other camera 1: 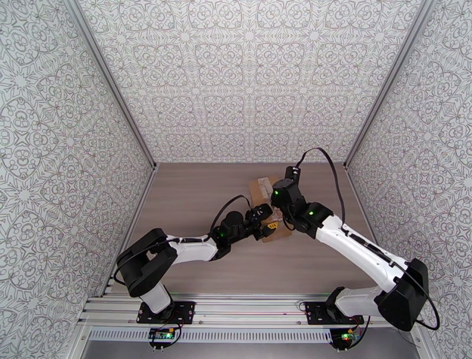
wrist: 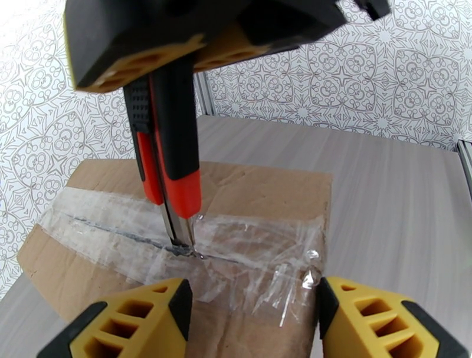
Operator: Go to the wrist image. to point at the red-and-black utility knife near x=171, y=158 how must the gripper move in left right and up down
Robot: left 2.7 cm, up 5.1 cm
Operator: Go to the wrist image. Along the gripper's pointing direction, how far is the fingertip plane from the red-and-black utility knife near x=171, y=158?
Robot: roughly 1.4 cm
